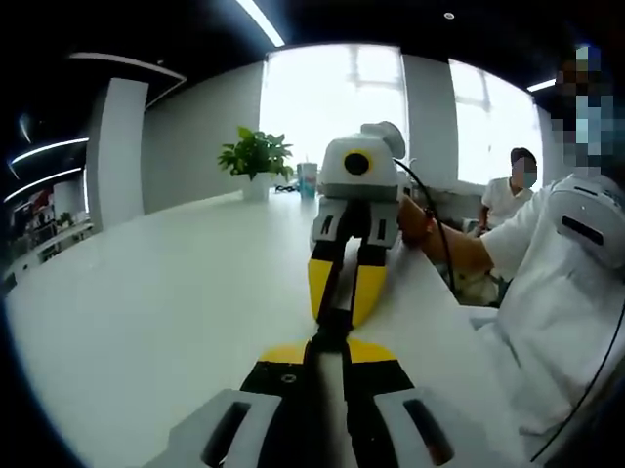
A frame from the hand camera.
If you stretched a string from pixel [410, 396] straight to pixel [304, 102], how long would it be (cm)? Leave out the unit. 259.0
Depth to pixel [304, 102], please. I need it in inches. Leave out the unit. 77.8
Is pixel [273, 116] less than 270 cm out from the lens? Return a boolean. True
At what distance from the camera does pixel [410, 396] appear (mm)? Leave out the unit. 51
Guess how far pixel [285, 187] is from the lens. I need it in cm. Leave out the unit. 133.0
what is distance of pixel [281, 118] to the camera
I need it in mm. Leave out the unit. 2077
